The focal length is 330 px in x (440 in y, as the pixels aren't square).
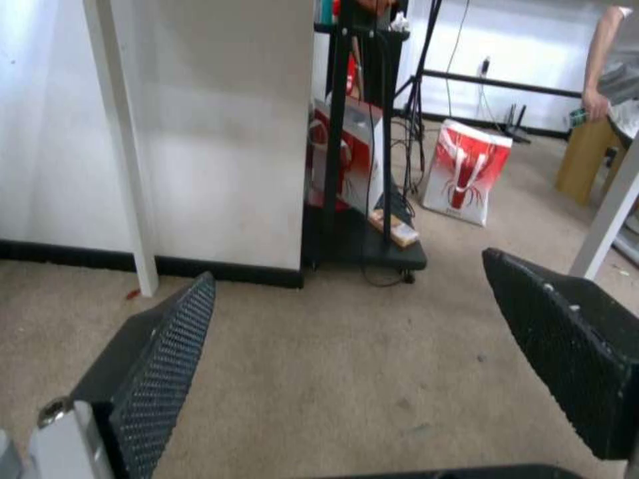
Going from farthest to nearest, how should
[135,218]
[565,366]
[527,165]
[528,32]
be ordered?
[528,32] → [527,165] → [135,218] → [565,366]

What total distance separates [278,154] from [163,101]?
0.969 feet

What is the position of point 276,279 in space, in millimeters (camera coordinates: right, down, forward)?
(-137, 76, 995)

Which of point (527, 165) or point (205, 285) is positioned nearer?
point (205, 285)

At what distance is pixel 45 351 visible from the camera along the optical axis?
747 mm

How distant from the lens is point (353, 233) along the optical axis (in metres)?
1.133

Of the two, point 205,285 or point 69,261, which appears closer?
point 205,285

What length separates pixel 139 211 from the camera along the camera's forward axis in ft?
2.677

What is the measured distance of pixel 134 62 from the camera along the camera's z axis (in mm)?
754

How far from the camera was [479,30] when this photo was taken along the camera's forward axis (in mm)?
2636

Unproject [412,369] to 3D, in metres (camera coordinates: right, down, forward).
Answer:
(0.233, 0.236, 0.836)

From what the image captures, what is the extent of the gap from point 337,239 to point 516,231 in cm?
92.6

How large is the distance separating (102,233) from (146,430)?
40.88 inches

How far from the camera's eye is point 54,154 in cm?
83.4

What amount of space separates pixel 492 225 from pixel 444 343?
0.782 meters

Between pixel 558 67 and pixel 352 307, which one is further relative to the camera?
pixel 558 67

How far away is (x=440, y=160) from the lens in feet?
4.699

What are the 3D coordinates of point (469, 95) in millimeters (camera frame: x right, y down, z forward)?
(1288, -990, 2821)

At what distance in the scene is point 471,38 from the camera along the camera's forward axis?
2.657 meters

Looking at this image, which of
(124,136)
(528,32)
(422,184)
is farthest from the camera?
(528,32)

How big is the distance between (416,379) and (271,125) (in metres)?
0.603

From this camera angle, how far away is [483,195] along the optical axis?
1418mm

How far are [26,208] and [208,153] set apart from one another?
1.756 feet
